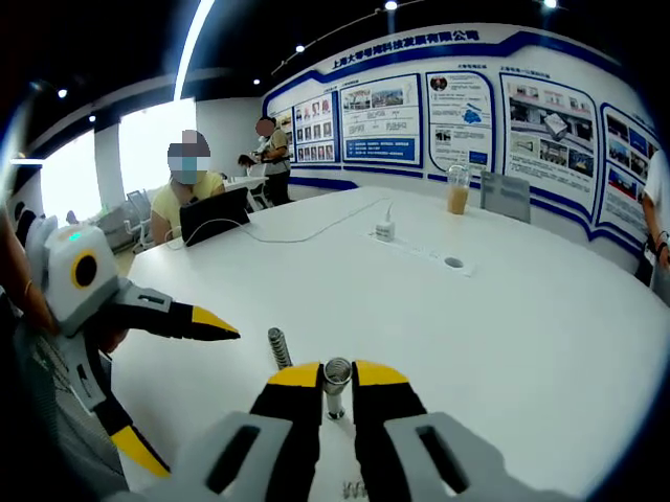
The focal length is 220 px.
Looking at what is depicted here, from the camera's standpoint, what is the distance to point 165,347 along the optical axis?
212mm

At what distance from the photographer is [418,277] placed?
1.164 feet

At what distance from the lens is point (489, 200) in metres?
1.252

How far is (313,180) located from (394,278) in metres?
3.439

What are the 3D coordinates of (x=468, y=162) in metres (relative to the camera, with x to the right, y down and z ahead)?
(1.196, -0.883, 1.637)

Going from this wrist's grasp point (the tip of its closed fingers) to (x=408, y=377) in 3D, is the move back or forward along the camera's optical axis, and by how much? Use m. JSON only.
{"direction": "forward", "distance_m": 0.066}

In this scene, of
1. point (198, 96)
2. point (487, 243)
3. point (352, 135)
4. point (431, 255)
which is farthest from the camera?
point (198, 96)

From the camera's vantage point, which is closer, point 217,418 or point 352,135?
point 217,418

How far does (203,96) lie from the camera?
2858mm

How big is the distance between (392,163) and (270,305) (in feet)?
7.853

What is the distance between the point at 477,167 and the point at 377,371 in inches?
84.14

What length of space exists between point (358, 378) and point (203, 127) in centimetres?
489.5

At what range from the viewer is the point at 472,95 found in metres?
1.279

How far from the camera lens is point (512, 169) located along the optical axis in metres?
1.336

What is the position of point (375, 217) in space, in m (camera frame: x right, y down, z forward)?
(0.113, -0.127, 0.664)

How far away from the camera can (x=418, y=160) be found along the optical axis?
2.031 metres

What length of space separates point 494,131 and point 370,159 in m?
1.528

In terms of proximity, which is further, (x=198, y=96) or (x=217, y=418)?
(x=198, y=96)

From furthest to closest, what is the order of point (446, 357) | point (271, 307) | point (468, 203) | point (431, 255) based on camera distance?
point (468, 203), point (431, 255), point (271, 307), point (446, 357)

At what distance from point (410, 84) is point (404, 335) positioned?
2448mm

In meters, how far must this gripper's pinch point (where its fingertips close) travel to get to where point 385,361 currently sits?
0.110

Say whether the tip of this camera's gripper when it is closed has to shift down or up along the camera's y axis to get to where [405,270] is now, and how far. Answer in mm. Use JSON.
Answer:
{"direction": "up", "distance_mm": 40}

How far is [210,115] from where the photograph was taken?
3180 millimetres

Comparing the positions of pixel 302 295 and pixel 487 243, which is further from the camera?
pixel 487 243

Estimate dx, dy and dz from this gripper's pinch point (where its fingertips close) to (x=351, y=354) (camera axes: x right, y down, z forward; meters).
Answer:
(0.010, 0.043, 0.100)

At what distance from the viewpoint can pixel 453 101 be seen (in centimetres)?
144.8

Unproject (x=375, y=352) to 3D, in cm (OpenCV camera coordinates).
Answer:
(4.0, 10.4, 22.4)
